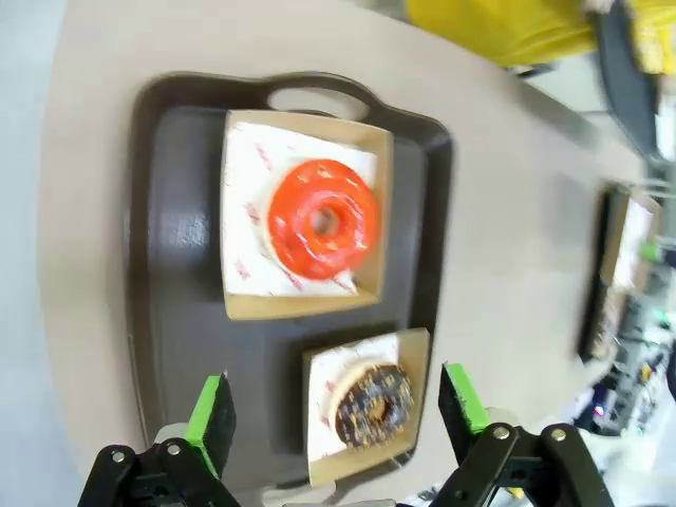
Seen from the camera, the surface at (392, 298) lies at a depth of 37.5 centimeters.
Comparing the surface at (68, 93) with the surface at (640, 388), the nearer to the camera is the surface at (68, 93).
The real-world distance between the surface at (290, 353) and the surface at (528, 388) is approximately 47.0 centimeters.
The camera sees the surface at (184, 109) at a depth of 24.8 centimeters.
In the real scene, the surface at (392, 298) and the surface at (68, 93) are separated by 33.7 centimeters, point to point.
The image puts the surface at (290, 353) at a depth of 32.7 centimeters.
The distance from the camera to the surface at (20, 132) is 19.2 centimeters.
The surface at (528, 388) appears at a camera distance of 57.8 centimeters.
